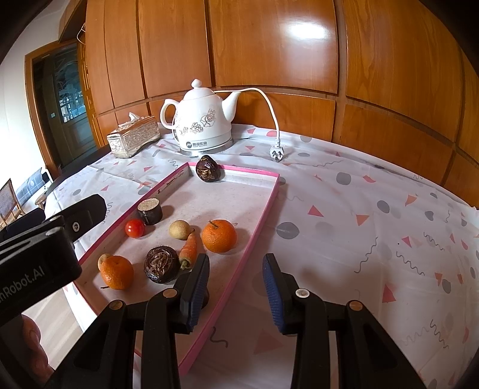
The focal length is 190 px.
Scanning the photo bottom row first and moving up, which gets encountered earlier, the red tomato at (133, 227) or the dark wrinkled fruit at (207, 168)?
the red tomato
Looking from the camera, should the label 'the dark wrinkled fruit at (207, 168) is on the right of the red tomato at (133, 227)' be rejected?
no
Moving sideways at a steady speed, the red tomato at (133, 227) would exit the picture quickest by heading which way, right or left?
left
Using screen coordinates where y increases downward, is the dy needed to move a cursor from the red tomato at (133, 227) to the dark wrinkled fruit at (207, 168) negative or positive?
negative
